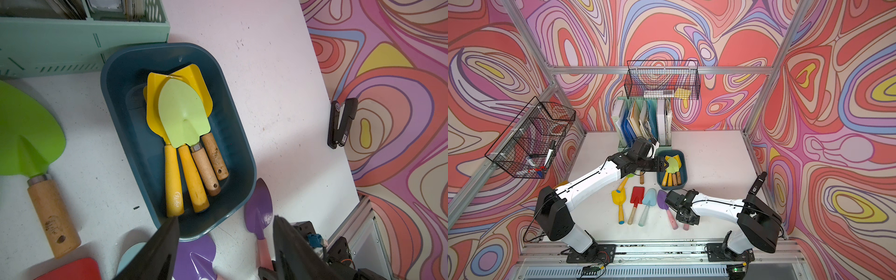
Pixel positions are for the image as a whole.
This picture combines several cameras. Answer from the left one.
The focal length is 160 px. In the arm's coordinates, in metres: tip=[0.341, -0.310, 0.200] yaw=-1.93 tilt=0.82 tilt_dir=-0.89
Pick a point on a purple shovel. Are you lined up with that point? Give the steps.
Purple shovel: at (258, 206)
Spot straight below the gripper: (174, 195)
Gap right in the image: about 0.179 m
Gap up in the image: about -0.033 m
Image right, in the arm's axes = (cos(yaw), sin(yaw)) = (cos(-1.93), sin(-1.93)) = (-0.352, -0.936)
Image up, in the arm's axes = (-sin(yaw), cos(yaw)) = (0.936, -0.352)
Move = gap right * image right + gap up * image up = 0.179 * (-0.352, -0.936) + (-0.033) * (0.936, -0.352) = (-0.094, -0.156) m
Goal = tip + move = (0.341, -0.310) + (-0.094, -0.156) = (0.247, -0.466) m
Length of the move = sqrt((-0.094)^2 + (-0.156)^2) = 0.182 m
Lined up (within 0.02 m)? 0.182 >= 0.02, so no
